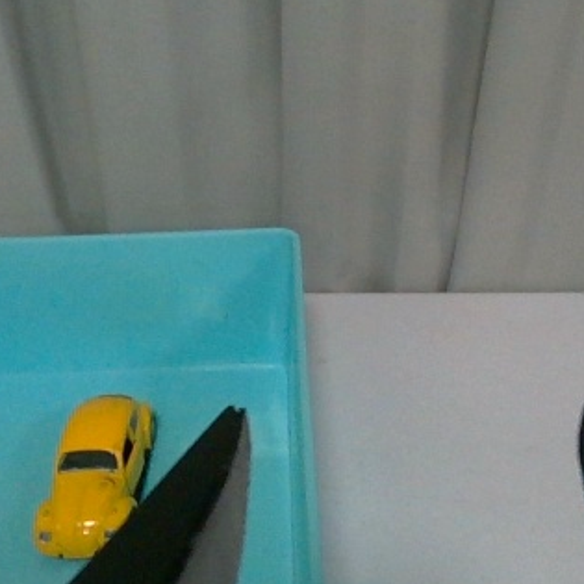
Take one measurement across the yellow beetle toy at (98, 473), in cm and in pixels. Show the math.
Actual size ≈ 9.0 cm
Opposite edges: (69, 559), (124, 396)
Size in pixels = √((124 − 69)² + (559 − 396)²) = 172 px
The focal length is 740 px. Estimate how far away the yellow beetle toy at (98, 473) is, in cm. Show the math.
Distance = focal length × actual size ÷ size in pixels = 740 × 9.0 ÷ 172 = 38.7 cm
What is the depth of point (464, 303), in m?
0.577
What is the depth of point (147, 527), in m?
0.075
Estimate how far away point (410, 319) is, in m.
0.559
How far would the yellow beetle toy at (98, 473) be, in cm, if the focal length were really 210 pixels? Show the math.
Distance = focal length × actual size ÷ size in pixels = 210 × 9.0 ÷ 172 = 11.0 cm
